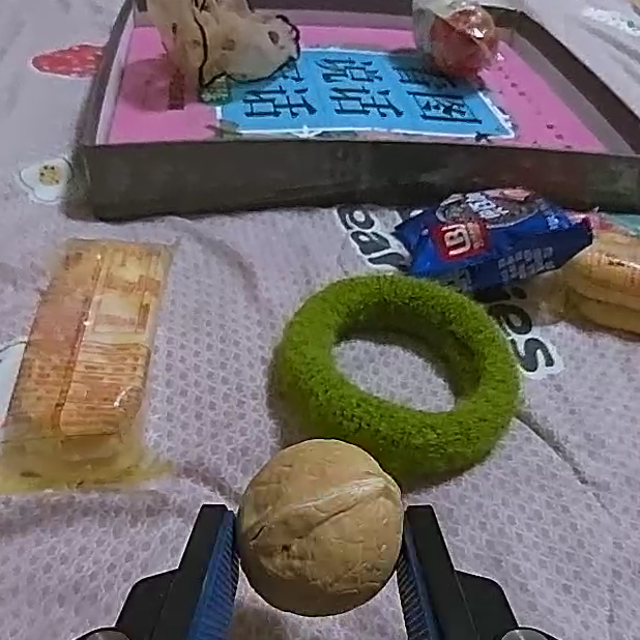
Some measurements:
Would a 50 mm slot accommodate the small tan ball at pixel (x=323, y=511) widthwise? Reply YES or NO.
YES
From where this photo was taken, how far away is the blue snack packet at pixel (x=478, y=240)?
228 mm
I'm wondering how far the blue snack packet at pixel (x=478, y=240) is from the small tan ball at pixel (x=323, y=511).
151 mm
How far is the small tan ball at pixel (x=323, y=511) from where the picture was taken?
106 mm
